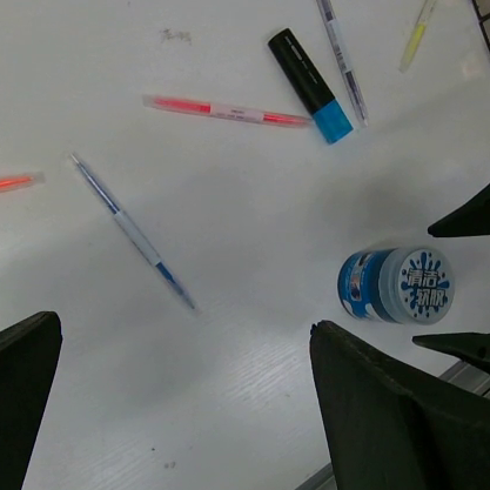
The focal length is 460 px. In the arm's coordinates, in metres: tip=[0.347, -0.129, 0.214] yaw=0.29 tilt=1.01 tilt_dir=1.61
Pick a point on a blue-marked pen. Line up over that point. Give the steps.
Blue-marked pen: at (133, 232)
Spot straight below the gripper: (91, 317)
Error right in the image ≈ 0.027 m
Error up in the image ≈ 0.064 m
Image right, in the arm's axes = (cos(yaw), sin(yaw)) = (cos(0.29), sin(0.29)) = (0.958, 0.286)
Image up, in the arm's axes = (-sin(yaw), cos(yaw)) = (-0.286, 0.958)
Move = error right × image right + error up × image up = 0.027 × (0.958, 0.286) + 0.064 × (-0.286, 0.958) = (0.008, 0.069) m
Target = tip + move = (0.347, -0.129) + (0.008, 0.069) = (0.355, -0.060) m
Distance to move = √(0.008² + 0.069²) = 0.069 m
Lined up already (within 0.02 m)? 0.069 ≥ 0.02, so no
